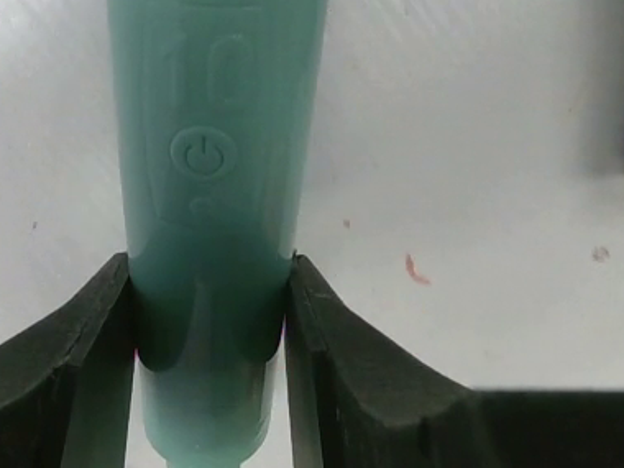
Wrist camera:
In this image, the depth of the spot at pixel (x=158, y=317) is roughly 124mm.
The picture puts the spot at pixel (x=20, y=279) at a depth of 174mm.
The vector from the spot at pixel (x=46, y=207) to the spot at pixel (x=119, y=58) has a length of 80mm.
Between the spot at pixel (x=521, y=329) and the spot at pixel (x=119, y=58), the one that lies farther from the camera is the spot at pixel (x=521, y=329).
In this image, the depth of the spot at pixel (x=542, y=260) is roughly 188mm.
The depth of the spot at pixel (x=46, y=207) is 162mm.
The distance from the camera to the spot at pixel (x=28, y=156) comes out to 152mm.
